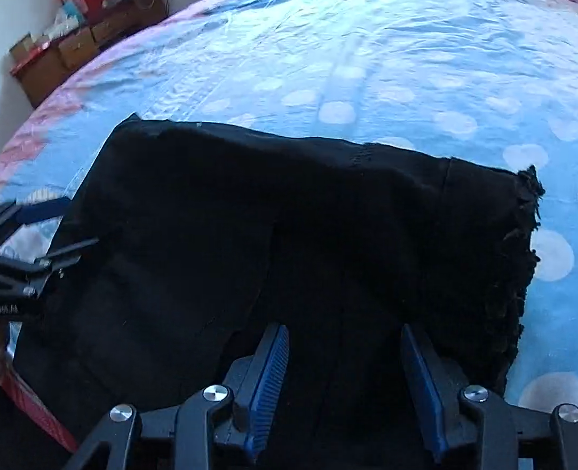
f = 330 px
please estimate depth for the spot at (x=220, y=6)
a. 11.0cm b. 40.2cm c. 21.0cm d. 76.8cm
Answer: d
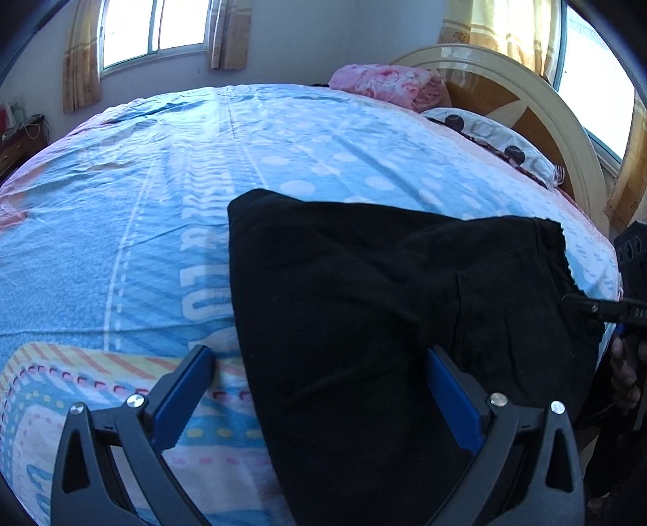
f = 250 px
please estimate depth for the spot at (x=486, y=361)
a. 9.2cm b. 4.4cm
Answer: a
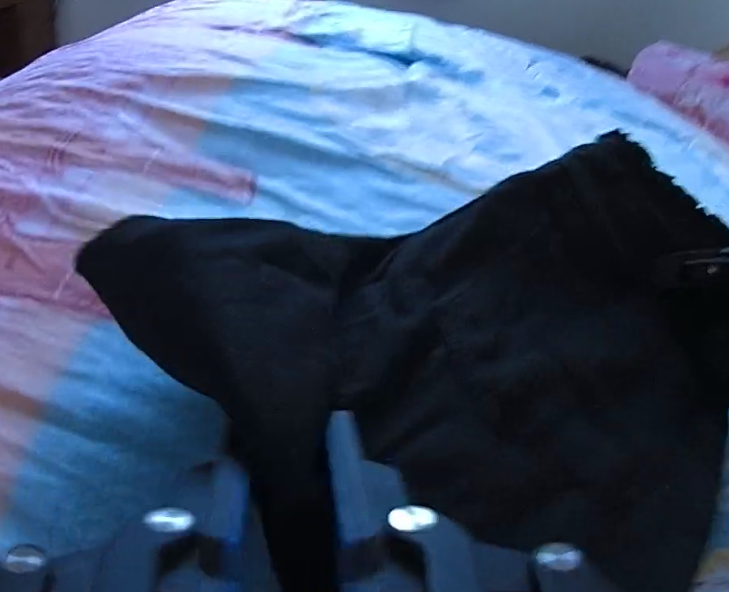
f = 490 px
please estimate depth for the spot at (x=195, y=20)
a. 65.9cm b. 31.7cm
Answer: a
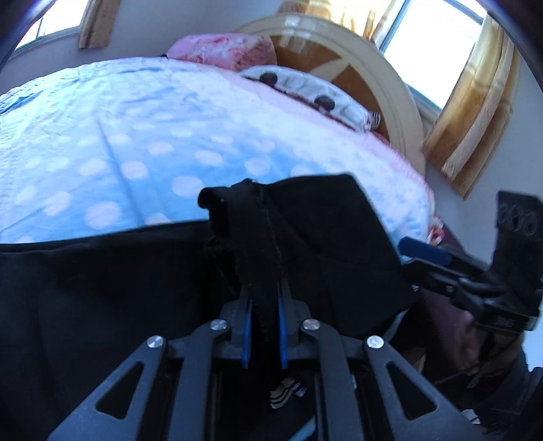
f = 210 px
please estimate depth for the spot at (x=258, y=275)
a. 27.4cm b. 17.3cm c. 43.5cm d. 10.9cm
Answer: d
